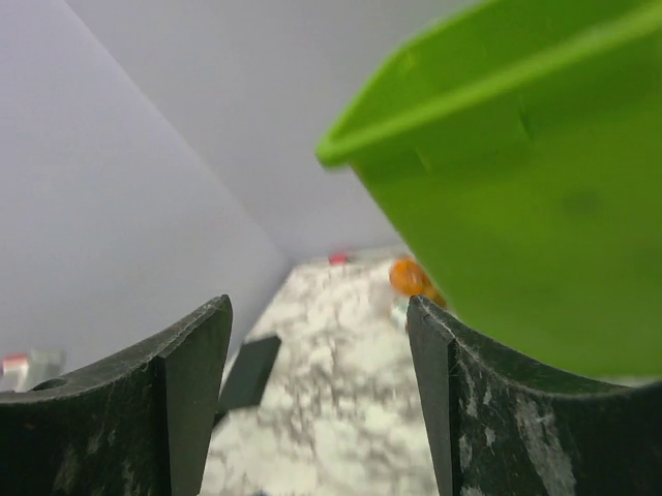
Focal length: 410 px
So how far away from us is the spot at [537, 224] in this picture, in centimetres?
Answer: 34.3 centimetres.
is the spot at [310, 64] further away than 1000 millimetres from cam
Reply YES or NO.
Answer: NO.
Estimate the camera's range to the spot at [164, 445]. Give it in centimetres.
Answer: 8.9 centimetres.
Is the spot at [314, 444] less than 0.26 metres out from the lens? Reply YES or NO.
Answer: NO.
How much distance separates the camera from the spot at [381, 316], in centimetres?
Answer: 75.1 centimetres.
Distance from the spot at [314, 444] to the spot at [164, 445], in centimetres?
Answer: 58.4 centimetres.
